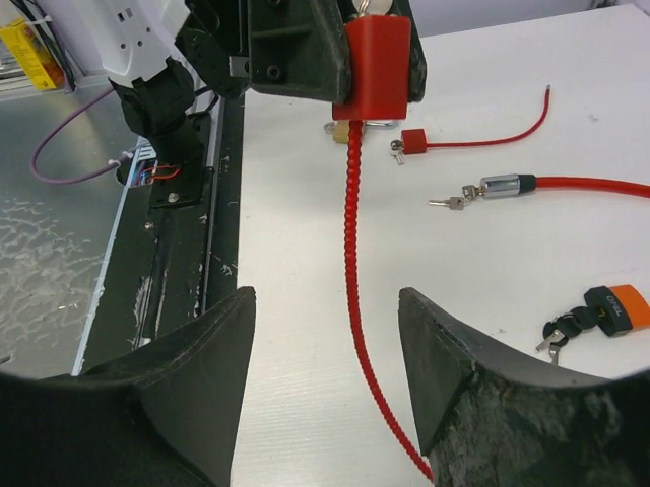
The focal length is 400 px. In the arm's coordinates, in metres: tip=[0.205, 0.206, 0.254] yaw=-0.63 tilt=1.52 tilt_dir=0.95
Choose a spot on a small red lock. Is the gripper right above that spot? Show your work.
Small red lock: at (378, 38)
Spot straight below the gripper: (359, 437)
Error right in the picture ≈ 0.023 m
Error up in the picture ≈ 0.044 m
Picture right, in the arm's axes = (cos(yaw), sin(yaw)) = (cos(-0.63), sin(-0.63)) = (0.808, -0.589)
Picture up, in the arm's axes = (-sin(yaw), cos(yaw)) = (0.589, 0.808)
Move = error right * picture right + error up * picture up = 0.023 * (0.808, -0.589) + 0.044 * (0.589, 0.808) = (0.044, 0.022) m
Target = tip + move = (0.205, 0.206) + (0.044, 0.022) = (0.249, 0.228) m
Distance to move = sqrt(0.044^2 + 0.022^2) = 0.049 m
Lined up (within 0.02 m)? 0.049 >= 0.02, so no
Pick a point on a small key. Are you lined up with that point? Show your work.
Small key: at (454, 203)
Spot straight below the gripper: (359, 437)
Error right in the picture ≈ 0.125 m
Error up in the picture ≈ 0.253 m
Picture right, in the arm's axes = (cos(yaw), sin(yaw)) = (cos(-0.63), sin(-0.63)) = (0.808, -0.589)
Picture up, in the arm's axes = (-sin(yaw), cos(yaw)) = (0.589, 0.808)
Move = error right * picture right + error up * picture up = 0.125 * (0.808, -0.589) + 0.253 * (0.589, 0.808) = (0.250, 0.131) m
Target = tip + move = (0.205, 0.206) + (0.250, 0.131) = (0.455, 0.337) m
Distance to move = sqrt(0.250^2 + 0.131^2) = 0.282 m
Lined up (within 0.02 m)? 0.282 >= 0.02, so no
